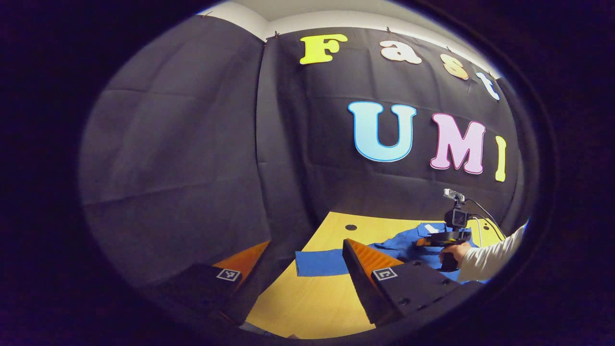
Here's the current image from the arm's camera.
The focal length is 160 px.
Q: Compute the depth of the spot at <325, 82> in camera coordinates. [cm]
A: 65.2
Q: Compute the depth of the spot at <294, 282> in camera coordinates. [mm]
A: 346
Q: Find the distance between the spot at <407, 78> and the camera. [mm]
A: 476
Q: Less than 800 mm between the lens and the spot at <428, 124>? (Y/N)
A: Y
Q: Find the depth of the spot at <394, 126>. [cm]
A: 58.7
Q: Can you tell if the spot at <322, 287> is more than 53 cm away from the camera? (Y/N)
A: N
